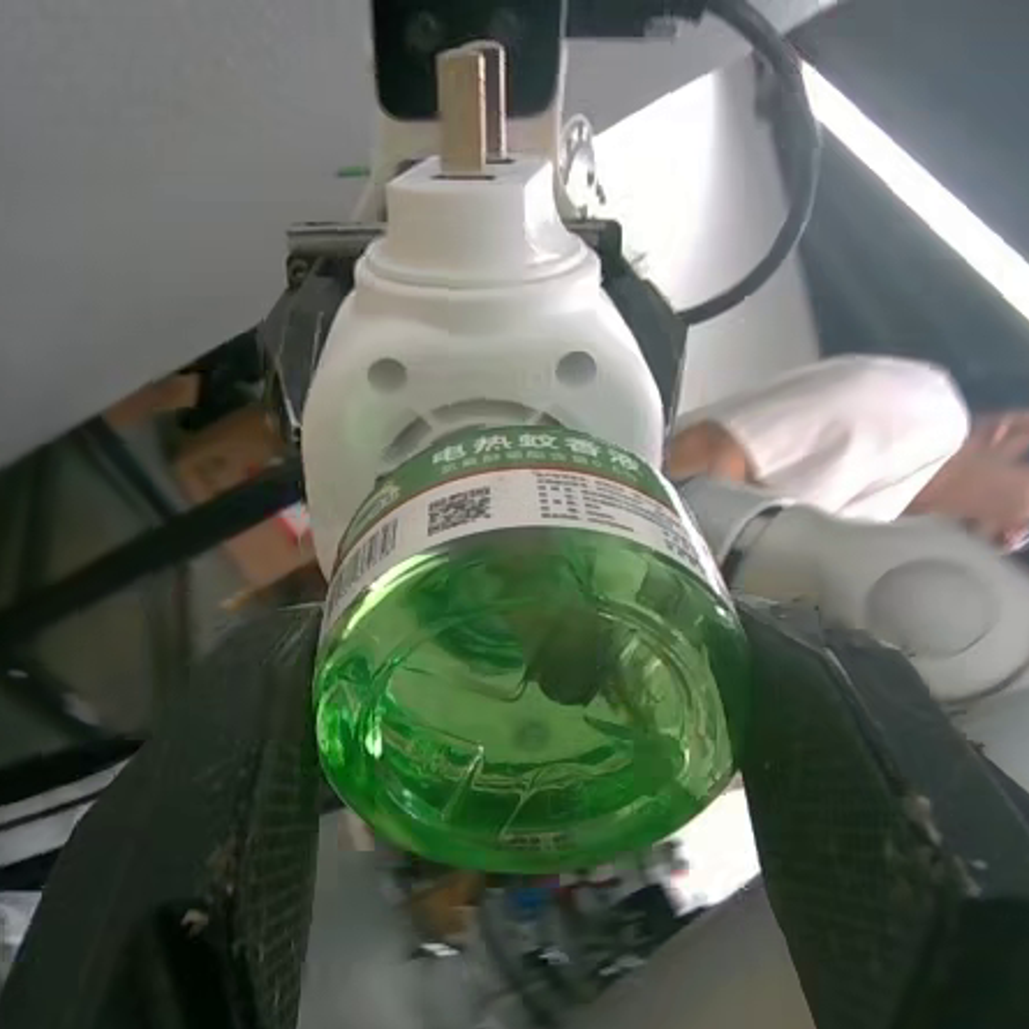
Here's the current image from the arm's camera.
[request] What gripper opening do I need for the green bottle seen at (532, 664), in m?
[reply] About 0.039 metres
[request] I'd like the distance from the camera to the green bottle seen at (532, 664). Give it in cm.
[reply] About 8.7 centimetres
